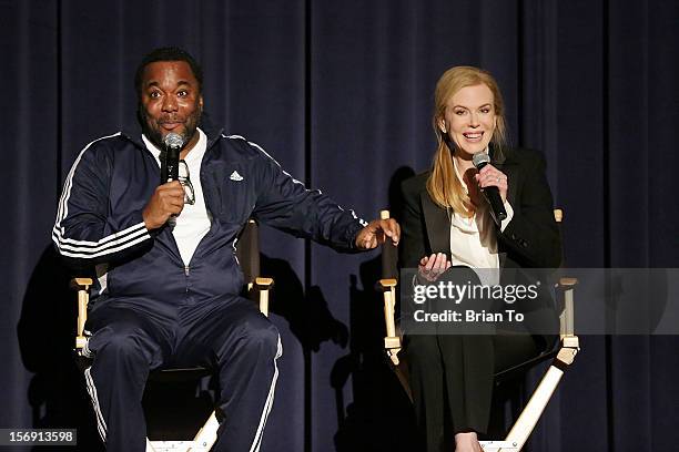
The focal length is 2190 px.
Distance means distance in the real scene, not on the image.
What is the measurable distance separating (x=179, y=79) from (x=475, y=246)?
0.95 meters

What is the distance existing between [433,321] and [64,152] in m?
2.03

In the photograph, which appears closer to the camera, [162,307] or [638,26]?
[162,307]

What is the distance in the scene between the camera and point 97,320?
560cm

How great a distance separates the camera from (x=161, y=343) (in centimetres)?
566

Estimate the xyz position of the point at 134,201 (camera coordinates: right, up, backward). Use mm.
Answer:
(-563, 69, -6020)

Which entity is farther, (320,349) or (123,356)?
(320,349)

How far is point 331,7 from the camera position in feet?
24.7

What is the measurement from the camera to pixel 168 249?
5.95 m

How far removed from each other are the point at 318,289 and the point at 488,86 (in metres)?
1.49

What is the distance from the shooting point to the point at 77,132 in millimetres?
7371

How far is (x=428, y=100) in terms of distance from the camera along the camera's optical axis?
7.47 m

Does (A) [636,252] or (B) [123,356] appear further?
(A) [636,252]

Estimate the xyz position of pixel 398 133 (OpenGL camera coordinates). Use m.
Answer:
(0.20, 0.32, -7.45)

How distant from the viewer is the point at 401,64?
746cm

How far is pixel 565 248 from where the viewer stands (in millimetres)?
7437

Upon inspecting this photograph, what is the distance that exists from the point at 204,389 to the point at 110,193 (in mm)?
1597

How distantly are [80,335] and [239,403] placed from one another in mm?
553

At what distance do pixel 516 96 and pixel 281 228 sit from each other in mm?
1340

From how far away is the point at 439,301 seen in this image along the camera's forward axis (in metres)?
5.84

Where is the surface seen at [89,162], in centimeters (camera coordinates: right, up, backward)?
(-69, 18, -604)
